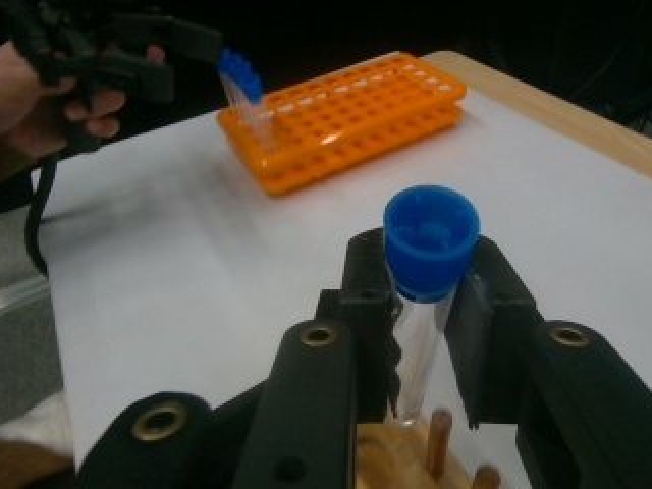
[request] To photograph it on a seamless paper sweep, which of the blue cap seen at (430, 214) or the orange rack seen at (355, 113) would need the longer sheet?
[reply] the orange rack
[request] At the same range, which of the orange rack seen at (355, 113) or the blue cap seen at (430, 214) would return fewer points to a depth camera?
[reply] the blue cap
